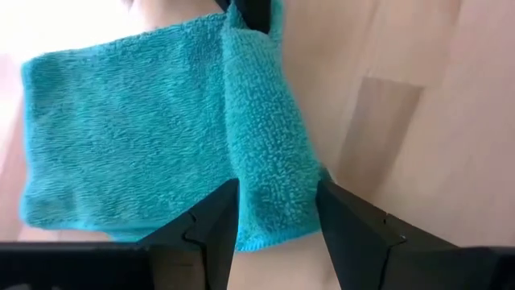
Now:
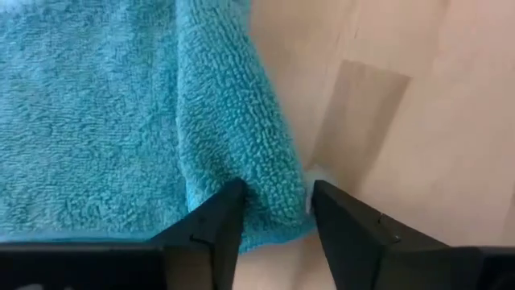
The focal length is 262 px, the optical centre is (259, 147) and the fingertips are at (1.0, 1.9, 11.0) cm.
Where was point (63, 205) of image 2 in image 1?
[141, 202]
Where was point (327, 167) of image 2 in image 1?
[350, 171]
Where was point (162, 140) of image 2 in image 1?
[215, 149]
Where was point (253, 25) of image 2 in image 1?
[286, 53]
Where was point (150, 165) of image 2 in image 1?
[205, 169]
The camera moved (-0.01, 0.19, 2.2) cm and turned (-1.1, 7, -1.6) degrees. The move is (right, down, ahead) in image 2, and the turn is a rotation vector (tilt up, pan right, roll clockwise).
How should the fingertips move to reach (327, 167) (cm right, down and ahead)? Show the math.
Same point in image 1: (350, 171)
Lens distortion: small
Without the rotation = (350, 171) rotated by (1.1, -7, 1.6) degrees = (315, 167)
Shift in x = 315 - 327 = -12 px
Pixels from centre = 315 - 259 = 56 px
Depth = (focal length * move right - pixels from centre * move ahead) / shift = (262 * (-0.01) - 56 * 2.2) / (-12) = (-2.62 - 123.2) / (-12) = -125.82 / (-12) = 10.5 cm
Right of the camera = (x - centre x) * depth / focal length = (327 - 259) * 10.5 / 262 = 2.7 cm
Down from the camera = (y - centre y) * depth / focal length = (167 - 147) * 10.5 / 262 = 0.8 cm
Offset = (right, down, depth) - fingertips = (2.7, 0.8, 10.5) - (1.0, 1.9, 11.0) = (1.7, -1.1, -0.5) cm
Between the fingers? maybe
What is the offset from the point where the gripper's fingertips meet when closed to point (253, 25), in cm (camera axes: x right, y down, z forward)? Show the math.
Same point in image 1: (286, 53)
Lens distortion: small
Without the rotation = (286, 53) rotated by (1.1, -7, 1.6) degrees = (257, 48)
Shift in y = 48 - 25 = 23 px
Pixels from centre = 48 - 147 = -99 px
Depth = (focal length * move down - pixels from centre * move ahead) / shift = (262 * 0.19 - (-99) * 2.2) / 23 = (49.78 - (-217.8)) / 23 = 267.58 / 23 = 11.6 cm
Right of the camera = (x - centre x) * depth / focal length = (253 - 259) * 11.6 / 262 = -0.3 cm
Down from the camera = (y - centre y) * depth / focal length = (25 - 147) * 11.6 / 262 = -5.4 cm
Offset = (right, down, depth) - fingertips = (-0.3, -5.4, 11.6) - (1.0, 1.9, 11.0) = (-1.3, -7.3, 0.6) cm
Between the fingers? no
